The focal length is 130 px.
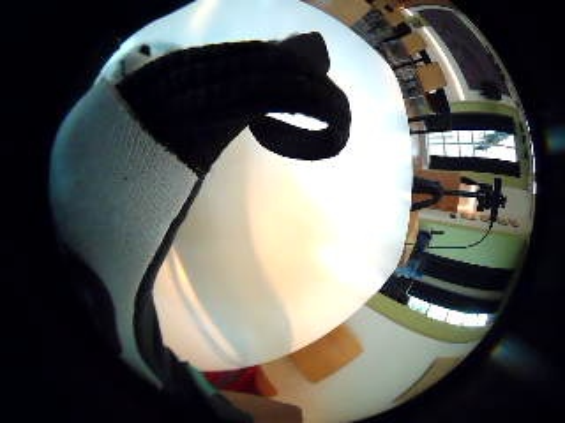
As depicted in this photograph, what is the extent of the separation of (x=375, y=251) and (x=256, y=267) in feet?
0.739

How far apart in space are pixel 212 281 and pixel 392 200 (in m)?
0.309

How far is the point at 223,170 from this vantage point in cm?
8.3

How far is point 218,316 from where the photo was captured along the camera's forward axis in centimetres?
8.7

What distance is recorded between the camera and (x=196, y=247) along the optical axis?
0.080 metres

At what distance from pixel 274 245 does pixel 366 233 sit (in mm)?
152

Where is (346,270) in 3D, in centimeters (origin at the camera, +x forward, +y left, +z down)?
(17.5, -9.0, 10.1)

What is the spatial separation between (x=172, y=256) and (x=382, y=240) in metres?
0.313

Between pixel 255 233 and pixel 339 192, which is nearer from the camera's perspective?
pixel 255 233

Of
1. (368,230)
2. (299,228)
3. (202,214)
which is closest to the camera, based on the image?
(202,214)

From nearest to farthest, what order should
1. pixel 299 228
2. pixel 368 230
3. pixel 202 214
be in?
pixel 202 214 < pixel 299 228 < pixel 368 230

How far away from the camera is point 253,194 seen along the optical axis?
9.5cm

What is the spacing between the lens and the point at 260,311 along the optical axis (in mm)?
109

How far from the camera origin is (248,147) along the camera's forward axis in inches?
3.46

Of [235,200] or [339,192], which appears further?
[339,192]

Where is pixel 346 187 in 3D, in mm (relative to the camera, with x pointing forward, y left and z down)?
(144, -69, -18)

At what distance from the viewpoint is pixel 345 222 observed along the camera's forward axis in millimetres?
151

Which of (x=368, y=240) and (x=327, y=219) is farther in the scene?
(x=368, y=240)

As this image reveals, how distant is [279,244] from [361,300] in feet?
0.981

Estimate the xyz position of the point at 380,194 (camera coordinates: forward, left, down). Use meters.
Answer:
(0.190, -0.154, -0.014)

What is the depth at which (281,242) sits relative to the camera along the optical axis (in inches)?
4.43

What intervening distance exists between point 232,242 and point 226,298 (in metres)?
0.055

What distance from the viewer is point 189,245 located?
78 millimetres
